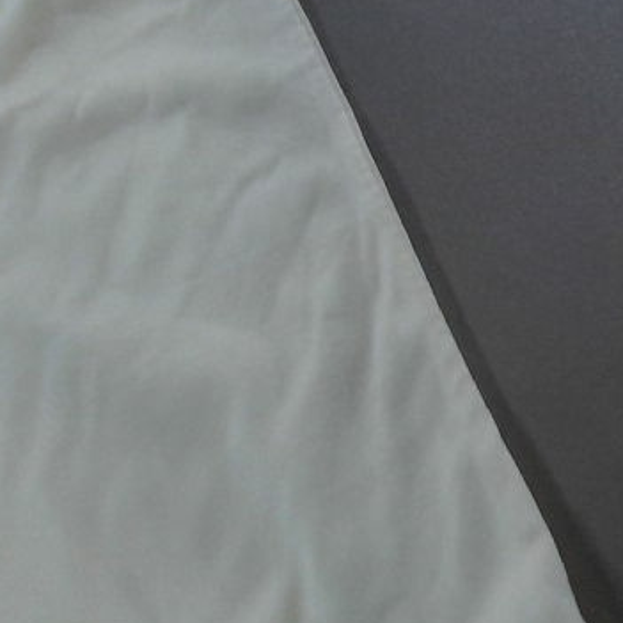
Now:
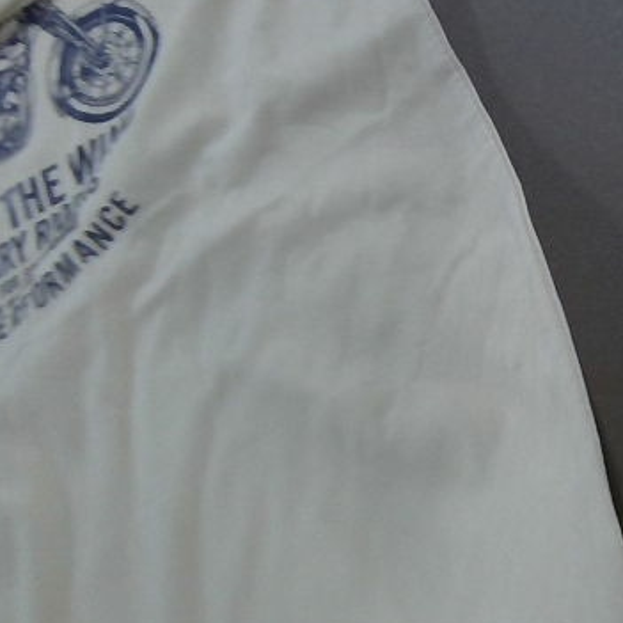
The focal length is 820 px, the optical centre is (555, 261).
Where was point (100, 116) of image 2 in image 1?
out of view
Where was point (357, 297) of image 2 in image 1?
[121, 216]
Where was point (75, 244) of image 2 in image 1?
out of view
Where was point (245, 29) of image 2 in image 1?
out of view
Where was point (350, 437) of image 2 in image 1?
[92, 385]
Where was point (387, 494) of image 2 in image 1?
[129, 456]
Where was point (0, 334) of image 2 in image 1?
out of view
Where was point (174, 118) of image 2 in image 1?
out of view
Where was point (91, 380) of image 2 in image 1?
out of view
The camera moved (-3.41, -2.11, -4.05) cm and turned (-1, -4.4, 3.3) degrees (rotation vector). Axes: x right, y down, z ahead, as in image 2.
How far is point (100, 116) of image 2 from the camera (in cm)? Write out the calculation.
In image 1: out of view, so can't triangulate
Estimated depth: about 30.8 cm
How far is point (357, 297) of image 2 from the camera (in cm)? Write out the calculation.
In image 1: (121, 216)
Lens distortion: small
Corrected for the turn = (121, 216) rotated by (1, 4.4, -3.3) degrees = (196, 226)
Shift in x = 196 - 357 = -161 px
Pixels from centre = 196 - 555 = -359 px
Depth = (focal length * move right - pixels from centre * move ahead) / shift = (820 * (-3.41) - (-359) * (-4.05)) / (-161) = (-2796.2 - 1453.95) / (-161) = -4250.15 / (-161) = 26.4 cm
